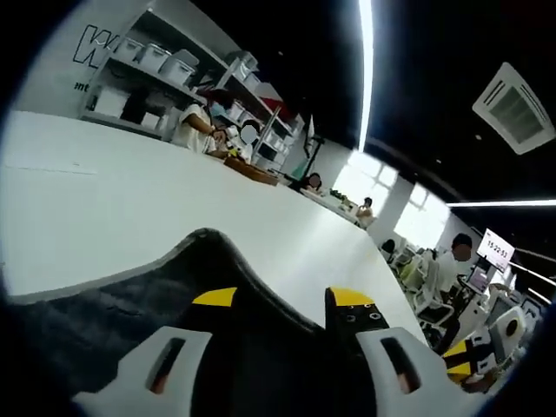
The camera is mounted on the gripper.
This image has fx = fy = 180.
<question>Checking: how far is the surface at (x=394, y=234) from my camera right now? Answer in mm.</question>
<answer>4440 mm</answer>
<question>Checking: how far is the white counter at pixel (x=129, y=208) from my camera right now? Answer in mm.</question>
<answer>173 mm</answer>
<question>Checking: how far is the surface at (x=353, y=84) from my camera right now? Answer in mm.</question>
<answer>2450 mm</answer>
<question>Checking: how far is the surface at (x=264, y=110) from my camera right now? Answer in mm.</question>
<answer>2988 mm</answer>
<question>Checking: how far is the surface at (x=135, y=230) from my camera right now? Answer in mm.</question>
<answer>148 mm</answer>
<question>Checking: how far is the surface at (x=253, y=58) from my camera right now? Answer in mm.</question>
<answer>1985 mm</answer>
